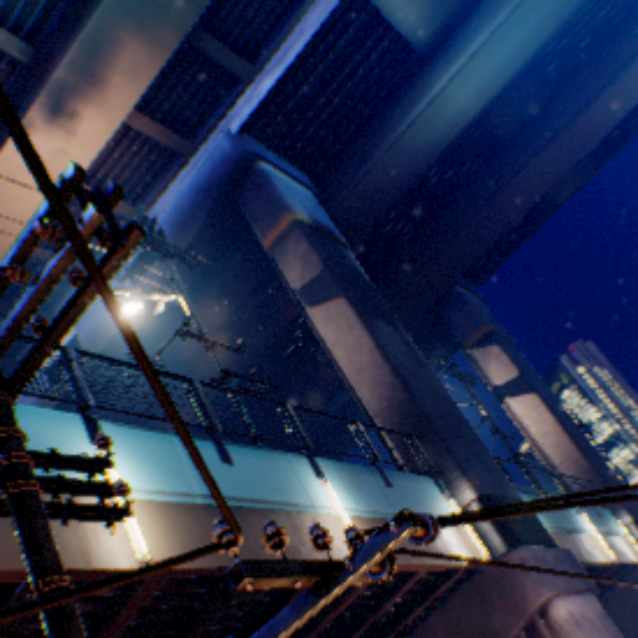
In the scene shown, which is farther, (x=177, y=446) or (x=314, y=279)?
(x=314, y=279)

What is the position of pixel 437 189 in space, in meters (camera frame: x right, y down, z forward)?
(5.18, -5.29, 32.65)

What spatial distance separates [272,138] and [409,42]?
5.58 m

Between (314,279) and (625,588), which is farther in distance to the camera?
(625,588)

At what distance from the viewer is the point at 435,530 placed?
3203 millimetres

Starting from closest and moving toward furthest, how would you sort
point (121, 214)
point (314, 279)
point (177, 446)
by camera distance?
point (177, 446)
point (314, 279)
point (121, 214)

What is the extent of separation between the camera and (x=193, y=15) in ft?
64.9

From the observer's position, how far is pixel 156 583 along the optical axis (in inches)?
382

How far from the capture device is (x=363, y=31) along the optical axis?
2582cm

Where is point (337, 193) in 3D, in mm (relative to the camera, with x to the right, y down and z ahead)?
(795, -4387, 28433)

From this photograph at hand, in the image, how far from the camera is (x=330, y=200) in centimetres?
2856

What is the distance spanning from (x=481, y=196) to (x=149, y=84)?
54.1 feet

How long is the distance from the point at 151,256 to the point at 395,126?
10.0 metres

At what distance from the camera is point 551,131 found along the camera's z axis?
1229 inches

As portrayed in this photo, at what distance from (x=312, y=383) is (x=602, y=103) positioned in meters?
17.4

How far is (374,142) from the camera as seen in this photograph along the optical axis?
2793 centimetres

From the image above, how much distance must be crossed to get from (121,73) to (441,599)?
1553cm

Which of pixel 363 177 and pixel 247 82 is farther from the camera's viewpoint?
pixel 363 177

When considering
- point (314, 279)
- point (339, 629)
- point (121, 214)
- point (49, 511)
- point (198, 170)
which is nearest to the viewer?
point (49, 511)

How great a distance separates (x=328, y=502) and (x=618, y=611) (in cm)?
1916

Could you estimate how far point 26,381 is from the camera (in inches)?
214

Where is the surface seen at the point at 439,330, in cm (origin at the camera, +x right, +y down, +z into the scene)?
(612, 82, 3702)

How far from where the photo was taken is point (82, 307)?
5190 millimetres
